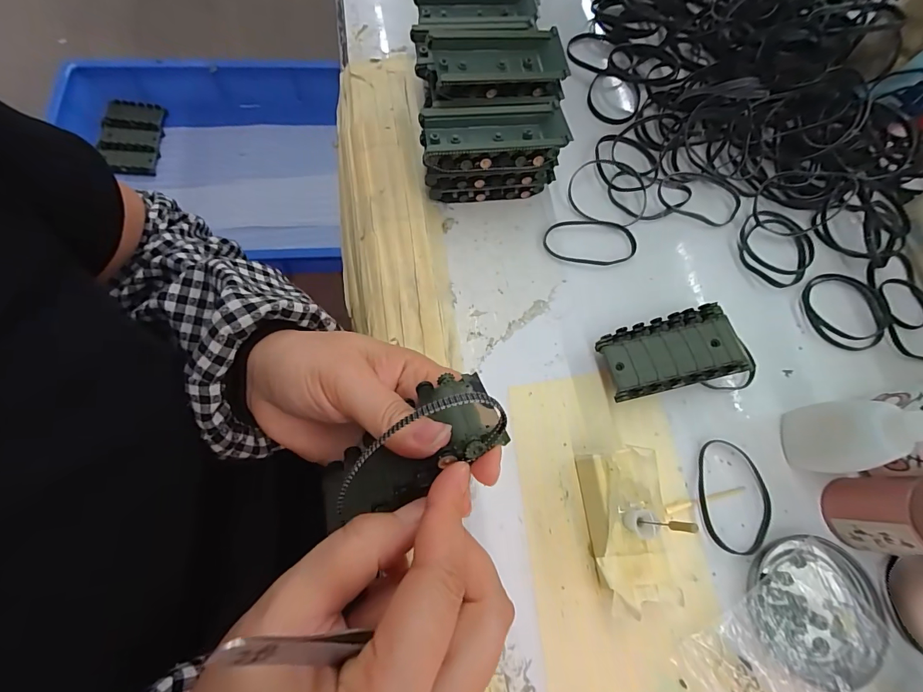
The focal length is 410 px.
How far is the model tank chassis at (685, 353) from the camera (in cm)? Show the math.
Endpoints: (610, 377), (742, 342)
Actual span: about 9.4 cm
Apparent span = sqrt((742 - 610)^2 + (377 - 342)^2) = 137 px
Depth = focal length * actual span / apparent span = 410 * 9.4 / 137 = 28.1 cm
